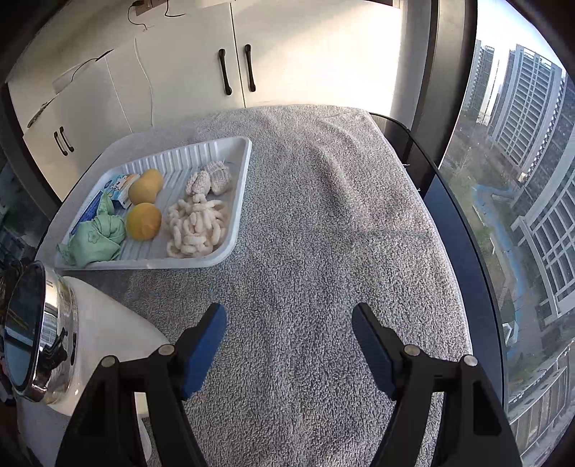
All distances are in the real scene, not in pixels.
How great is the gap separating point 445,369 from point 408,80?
0.606m

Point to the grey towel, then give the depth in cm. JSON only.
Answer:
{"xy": [323, 222], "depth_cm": 20.9}

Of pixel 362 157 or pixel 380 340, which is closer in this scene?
pixel 380 340

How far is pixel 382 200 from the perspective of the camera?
0.223 meters

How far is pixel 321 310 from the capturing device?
0.527 feet

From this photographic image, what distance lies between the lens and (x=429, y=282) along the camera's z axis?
16.6 centimetres

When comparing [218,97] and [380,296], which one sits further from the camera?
[218,97]

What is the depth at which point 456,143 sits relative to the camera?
41.1 cm

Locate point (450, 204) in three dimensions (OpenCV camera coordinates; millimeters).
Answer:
(213, -59, 228)

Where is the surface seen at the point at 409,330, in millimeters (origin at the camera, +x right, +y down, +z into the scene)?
(95, 63, 145)

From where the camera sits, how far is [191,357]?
2.76 inches

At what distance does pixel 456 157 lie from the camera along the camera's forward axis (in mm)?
450

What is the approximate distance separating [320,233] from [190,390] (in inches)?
6.59

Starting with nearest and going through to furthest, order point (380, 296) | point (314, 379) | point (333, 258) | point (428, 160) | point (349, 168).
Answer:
point (314, 379), point (380, 296), point (333, 258), point (349, 168), point (428, 160)

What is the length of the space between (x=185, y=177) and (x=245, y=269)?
0.174m

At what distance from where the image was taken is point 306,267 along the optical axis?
0.598 feet

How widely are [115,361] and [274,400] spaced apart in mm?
106

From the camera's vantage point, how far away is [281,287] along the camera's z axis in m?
0.173
